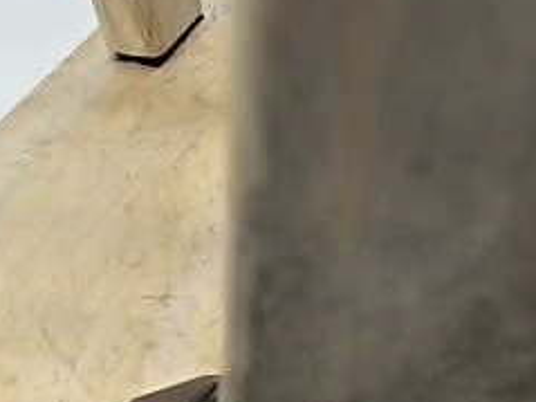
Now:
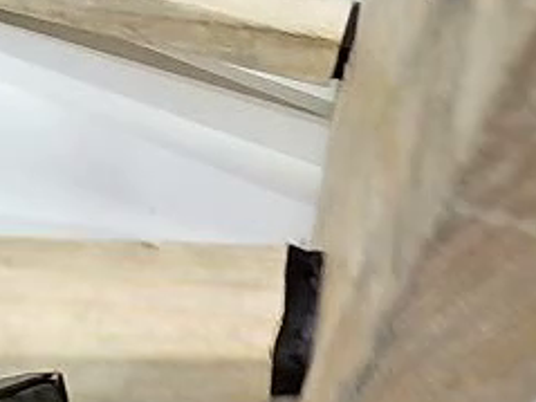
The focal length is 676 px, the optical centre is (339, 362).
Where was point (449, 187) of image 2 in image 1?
moved
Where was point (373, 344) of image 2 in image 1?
moved
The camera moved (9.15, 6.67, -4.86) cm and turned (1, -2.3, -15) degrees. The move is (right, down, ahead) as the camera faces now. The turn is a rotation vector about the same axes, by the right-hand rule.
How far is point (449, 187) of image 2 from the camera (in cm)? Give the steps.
Match in image 1: it moved, so can't triangulate
Depth by eye ≈ 6.7 cm
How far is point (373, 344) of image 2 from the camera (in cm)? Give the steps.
Match in image 1: it moved, so can't triangulate
Depth by eye ≈ 8.4 cm
